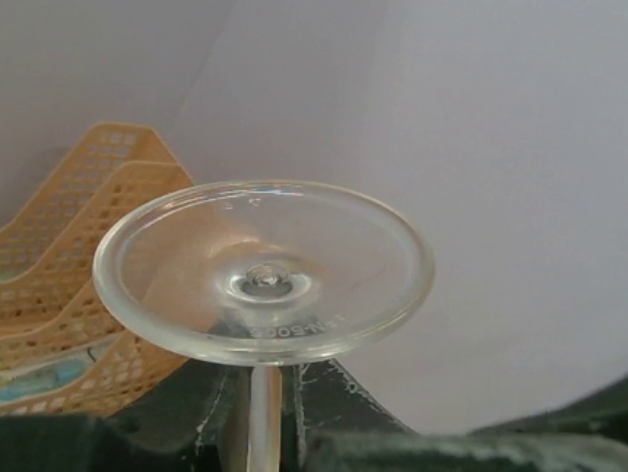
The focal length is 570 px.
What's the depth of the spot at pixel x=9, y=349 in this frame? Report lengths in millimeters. It's roughly 622 mm from the lens.
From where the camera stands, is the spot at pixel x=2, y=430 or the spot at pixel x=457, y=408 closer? the spot at pixel x=2, y=430
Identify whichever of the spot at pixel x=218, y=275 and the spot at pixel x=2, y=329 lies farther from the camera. The spot at pixel x=2, y=329, I'd say.
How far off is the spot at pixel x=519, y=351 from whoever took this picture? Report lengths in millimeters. I'd say 621 mm.
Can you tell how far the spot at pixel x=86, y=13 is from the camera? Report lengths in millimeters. The spot at pixel x=86, y=13 sits about 639 mm away.
